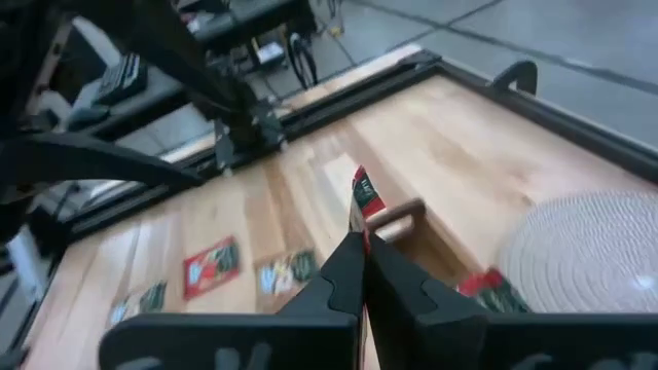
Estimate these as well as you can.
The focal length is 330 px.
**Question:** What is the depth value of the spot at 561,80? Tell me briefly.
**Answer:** Measured from the camera, the spot at 561,80 is 2.017 m away.

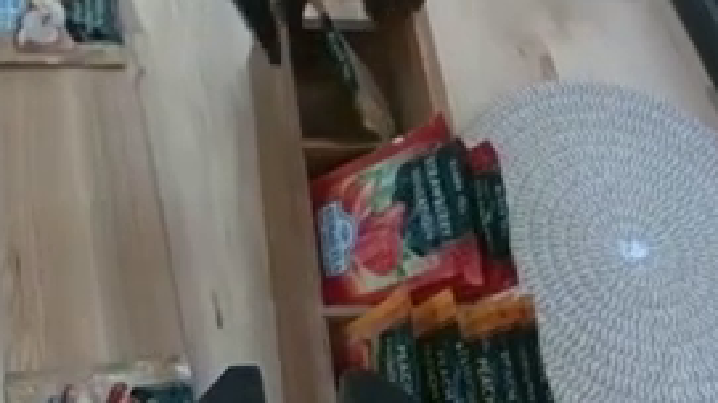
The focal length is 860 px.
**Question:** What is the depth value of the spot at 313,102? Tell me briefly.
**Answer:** Measured from the camera, the spot at 313,102 is 0.434 m away.

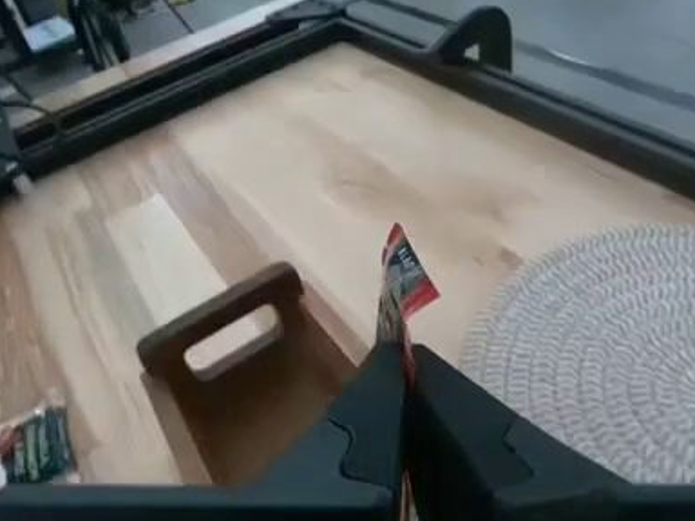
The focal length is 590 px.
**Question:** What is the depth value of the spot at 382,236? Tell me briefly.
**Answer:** Measured from the camera, the spot at 382,236 is 0.342 m away.

